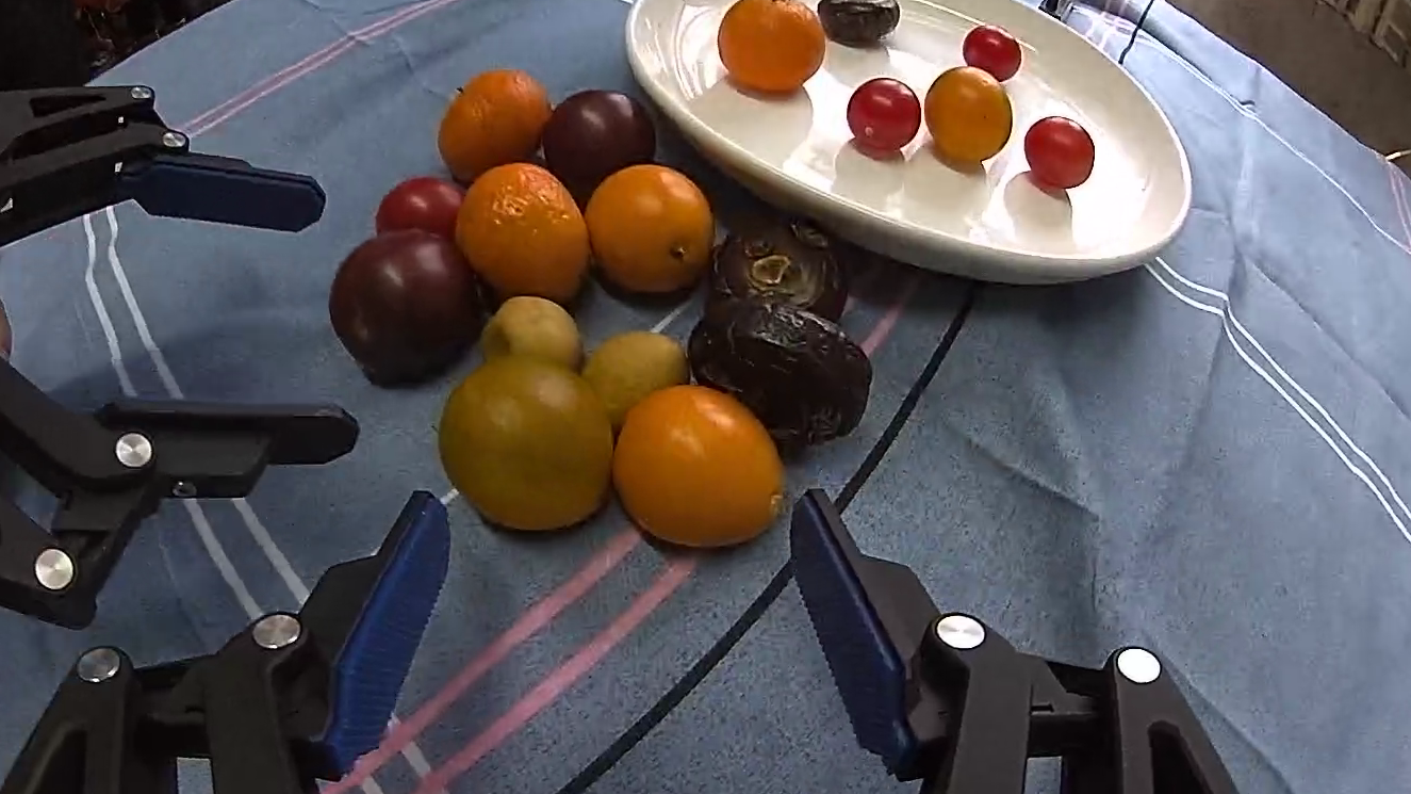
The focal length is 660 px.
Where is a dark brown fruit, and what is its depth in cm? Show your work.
Location: (402, 304)
Edge pixels: (344, 345), (467, 263)
Apparent size = √((467 - 344)² + (345 - 263)²) = 148 px
Actual size ≈ 4.0 cm
Depth = focal length × actual size / apparent size = 660 × 4.0 / 148 = 17.8 cm
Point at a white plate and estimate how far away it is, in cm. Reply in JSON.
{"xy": [1052, 227], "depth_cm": 20.8}
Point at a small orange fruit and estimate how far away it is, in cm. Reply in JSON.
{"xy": [768, 34], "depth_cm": 23.9}
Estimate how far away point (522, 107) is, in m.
0.217
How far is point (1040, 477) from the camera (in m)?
0.145
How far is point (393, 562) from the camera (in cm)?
9.1
